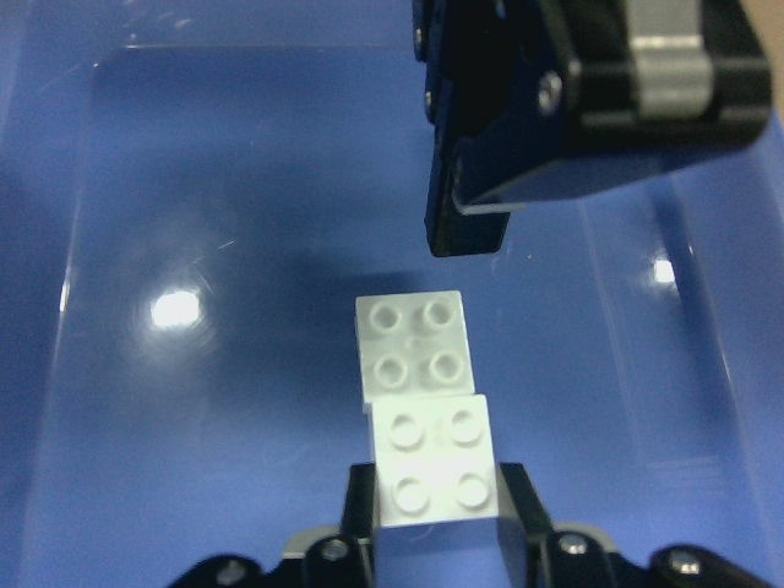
What move in the plane normal to the approach direction makes the tool tip face the block at (x=431, y=441) head-on? Reply in plain English.
0.2 cm to the left and 1.9 cm up, then it's aligned.
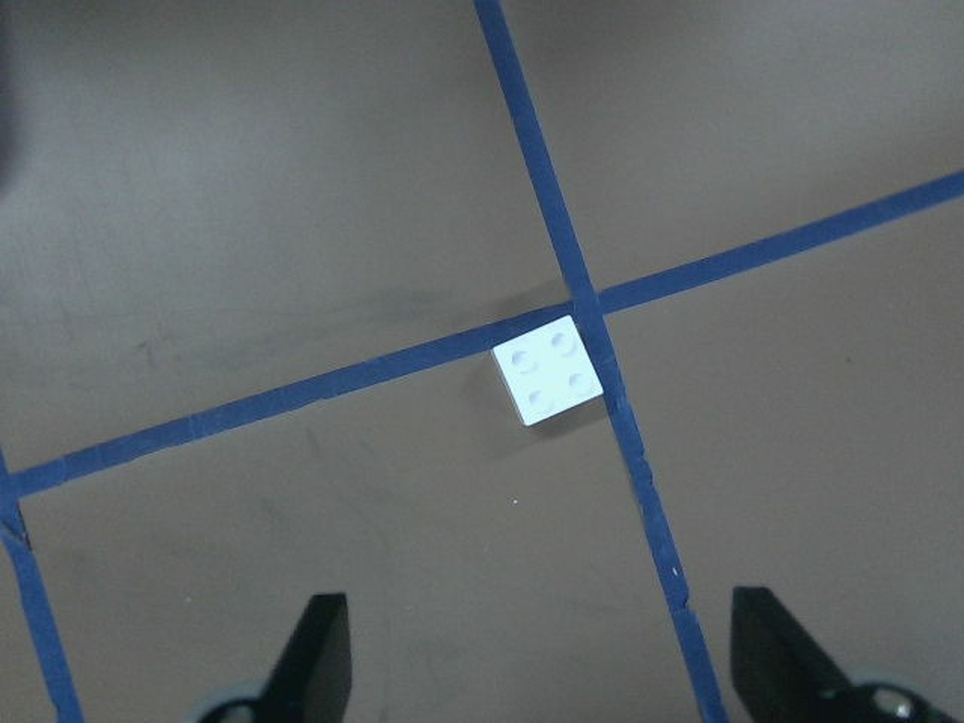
What move in the plane normal to the approach direction makes the tool tip face the block head-on? Reply in plain English.
1.1 cm to the right and 4.3 cm up, then it's aligned.
